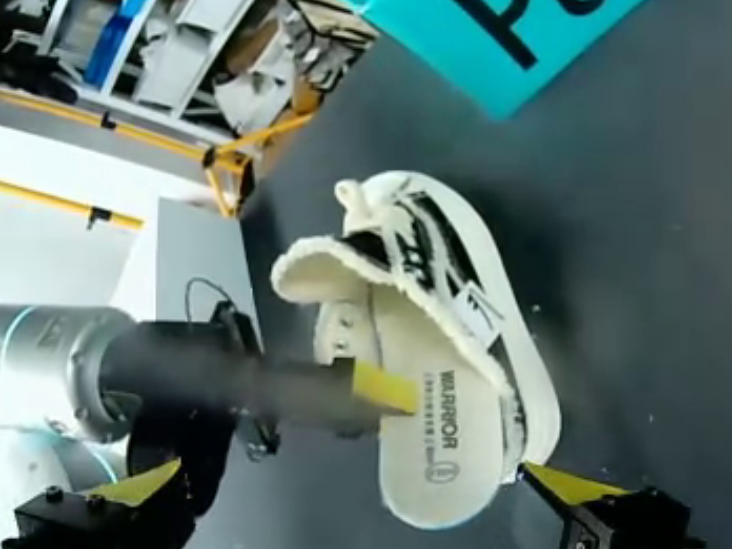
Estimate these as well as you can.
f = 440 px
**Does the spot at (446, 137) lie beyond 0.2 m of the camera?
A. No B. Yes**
B.

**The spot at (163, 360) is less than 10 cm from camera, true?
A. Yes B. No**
B.

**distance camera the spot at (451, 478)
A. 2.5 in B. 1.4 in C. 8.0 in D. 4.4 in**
C.

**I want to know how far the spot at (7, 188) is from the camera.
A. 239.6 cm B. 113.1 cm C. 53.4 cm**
B.

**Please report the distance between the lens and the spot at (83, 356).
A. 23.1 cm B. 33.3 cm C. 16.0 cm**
A.

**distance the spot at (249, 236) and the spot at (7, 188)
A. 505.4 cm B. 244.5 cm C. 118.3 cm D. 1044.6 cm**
C.

